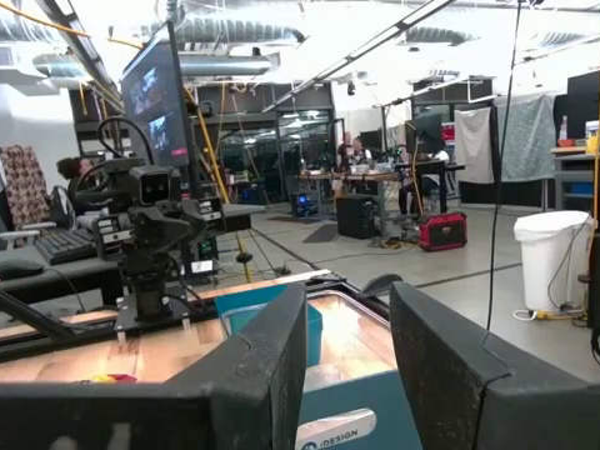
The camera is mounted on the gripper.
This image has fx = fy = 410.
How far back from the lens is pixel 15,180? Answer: Roughly 319.3 centimetres from the viewpoint.
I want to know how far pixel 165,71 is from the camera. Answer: Its depth is about 114.1 centimetres.
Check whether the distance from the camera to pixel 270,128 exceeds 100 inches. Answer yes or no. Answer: yes
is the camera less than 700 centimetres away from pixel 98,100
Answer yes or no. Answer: yes
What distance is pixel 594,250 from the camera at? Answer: Around 202.4 centimetres.
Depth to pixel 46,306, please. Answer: Estimated at 96.9 centimetres.
